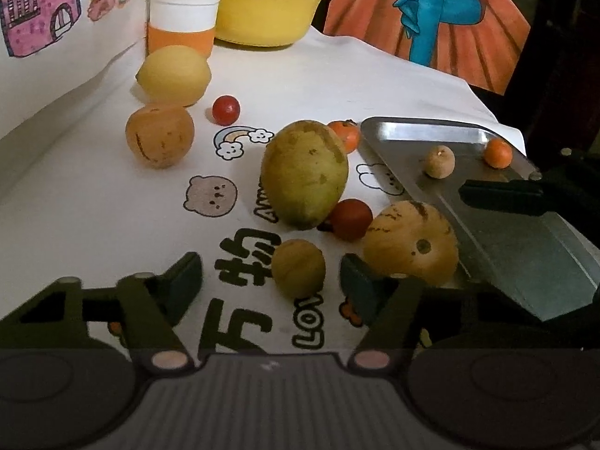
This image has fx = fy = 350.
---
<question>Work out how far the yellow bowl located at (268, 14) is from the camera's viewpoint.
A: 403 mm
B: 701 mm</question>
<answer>A</answer>
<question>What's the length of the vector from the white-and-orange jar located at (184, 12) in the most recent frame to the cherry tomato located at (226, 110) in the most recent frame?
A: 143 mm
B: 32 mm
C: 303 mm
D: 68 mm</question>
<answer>A</answer>
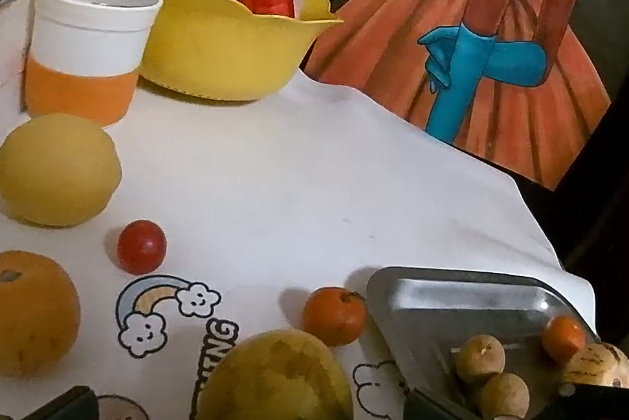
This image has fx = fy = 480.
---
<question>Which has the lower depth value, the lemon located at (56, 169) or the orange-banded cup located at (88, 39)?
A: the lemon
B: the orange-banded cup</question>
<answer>A</answer>
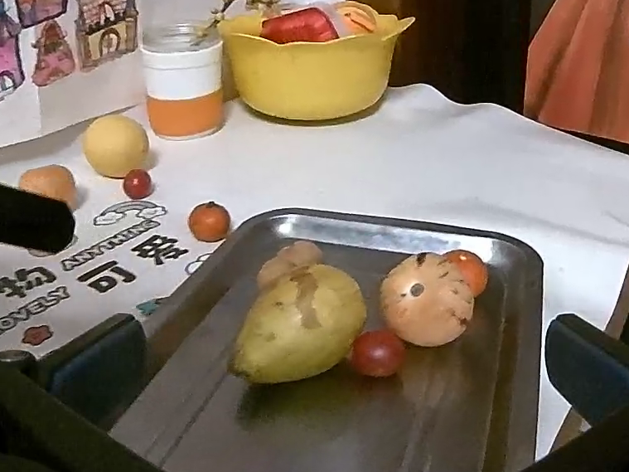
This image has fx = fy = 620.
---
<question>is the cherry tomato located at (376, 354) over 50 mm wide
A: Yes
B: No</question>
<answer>B</answer>
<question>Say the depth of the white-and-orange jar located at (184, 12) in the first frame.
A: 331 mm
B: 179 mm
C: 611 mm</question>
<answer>A</answer>
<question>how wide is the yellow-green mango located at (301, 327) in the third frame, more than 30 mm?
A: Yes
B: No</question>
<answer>A</answer>
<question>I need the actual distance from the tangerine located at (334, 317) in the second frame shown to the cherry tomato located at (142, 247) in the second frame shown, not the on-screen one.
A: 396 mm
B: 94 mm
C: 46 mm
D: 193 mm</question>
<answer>B</answer>
